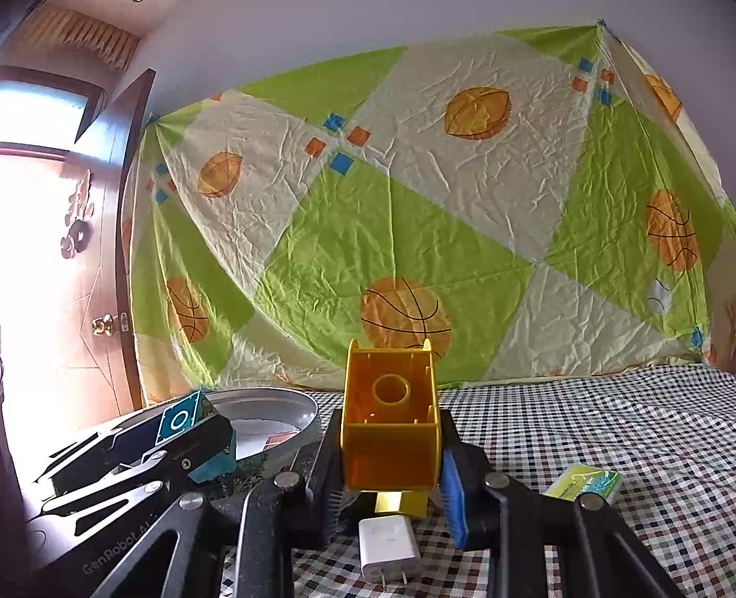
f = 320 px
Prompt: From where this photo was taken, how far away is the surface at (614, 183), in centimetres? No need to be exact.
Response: 43 centimetres

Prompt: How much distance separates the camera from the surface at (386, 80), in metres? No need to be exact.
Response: 0.55 metres

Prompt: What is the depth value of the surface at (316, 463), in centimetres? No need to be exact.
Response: 8 centimetres

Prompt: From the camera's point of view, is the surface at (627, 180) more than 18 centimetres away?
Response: yes

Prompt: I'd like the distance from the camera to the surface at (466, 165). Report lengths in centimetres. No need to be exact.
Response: 51 centimetres

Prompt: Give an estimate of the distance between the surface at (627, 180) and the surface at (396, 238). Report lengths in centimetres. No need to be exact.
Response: 45 centimetres

